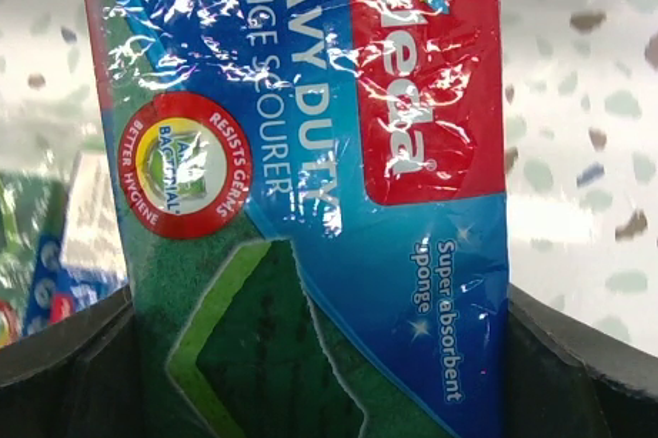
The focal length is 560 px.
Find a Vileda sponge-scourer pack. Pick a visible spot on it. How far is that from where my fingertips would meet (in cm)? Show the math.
Where the fingertips would meet: pixel (324, 273), depth ~ 14.9 cm
Vileda sponge-scourer pack: pixel (294, 26), depth ~ 9.4 cm
Ahead = object depth - fingertip depth = 9.4 - 14.9 = -5.5 cm
Right of the fingertips ~ -0.4 cm
Down from the fingertips ~ -4.8 cm
Straight-line distance = sqrt(ahead**2 + right**2 + down**2) = sqrt((-5.5)**2 + (-0.4)**2 + (-4.8)**2) = 7.3 cm
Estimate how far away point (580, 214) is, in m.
0.291
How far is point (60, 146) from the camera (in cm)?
25.7
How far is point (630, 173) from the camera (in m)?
0.292
